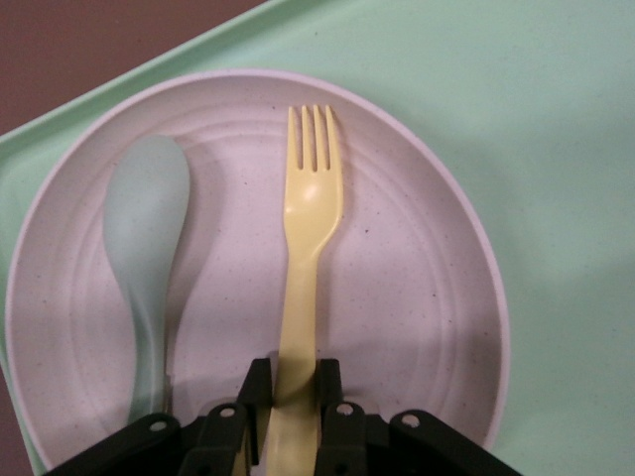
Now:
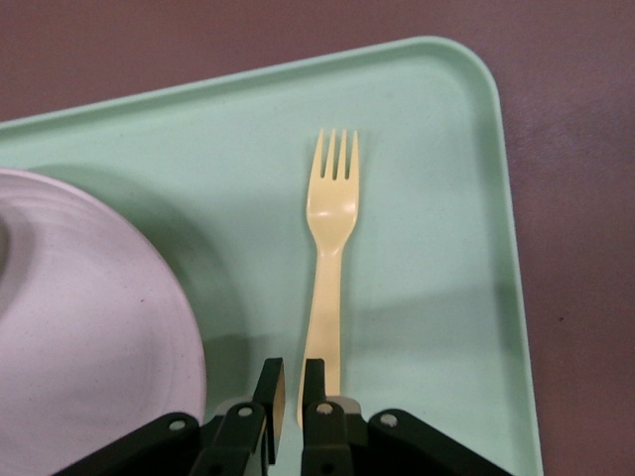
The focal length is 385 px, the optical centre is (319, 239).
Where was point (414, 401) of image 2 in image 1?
out of view
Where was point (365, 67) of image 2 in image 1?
out of view
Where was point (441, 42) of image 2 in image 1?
out of view
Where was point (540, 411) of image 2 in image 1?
out of view
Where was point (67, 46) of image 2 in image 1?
out of view
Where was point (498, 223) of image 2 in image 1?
out of view
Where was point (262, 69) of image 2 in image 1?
out of view
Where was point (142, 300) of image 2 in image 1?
[367, 231]
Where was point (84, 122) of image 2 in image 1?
[271, 29]
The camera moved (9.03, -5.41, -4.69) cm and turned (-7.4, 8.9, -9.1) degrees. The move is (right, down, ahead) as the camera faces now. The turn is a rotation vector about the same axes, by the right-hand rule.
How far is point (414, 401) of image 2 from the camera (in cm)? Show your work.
In image 1: out of view, so can't triangulate
Depth by eye ≈ 20.6 cm
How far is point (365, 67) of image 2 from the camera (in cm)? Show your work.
In image 1: out of view, so can't triangulate
Depth by eye ≈ 18.6 cm
